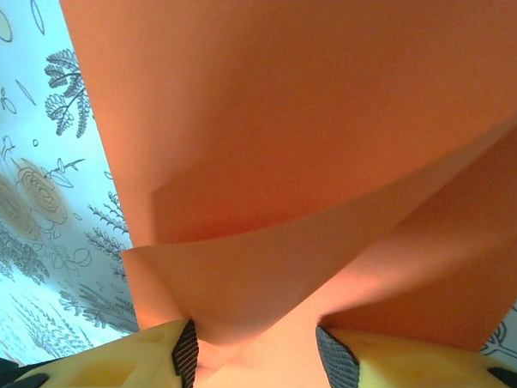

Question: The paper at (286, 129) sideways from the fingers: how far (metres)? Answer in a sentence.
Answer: It's 0.003 m right.

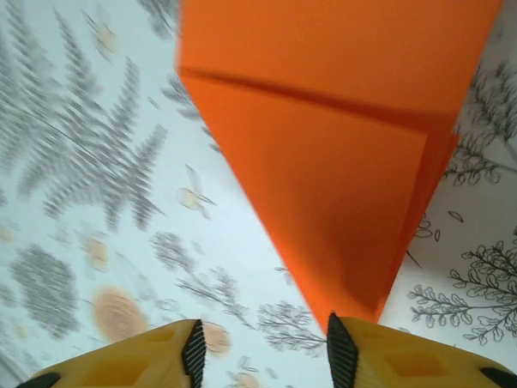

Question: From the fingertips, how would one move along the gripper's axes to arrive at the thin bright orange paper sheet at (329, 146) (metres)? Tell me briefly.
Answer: 0.020 m right, 0.043 m up and 0.036 m forward, gripper frame.

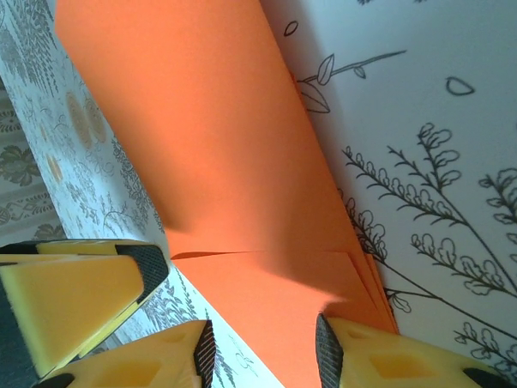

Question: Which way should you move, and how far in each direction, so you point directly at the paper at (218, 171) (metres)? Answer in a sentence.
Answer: Move the gripper 0.015 m left and 0.038 m up.

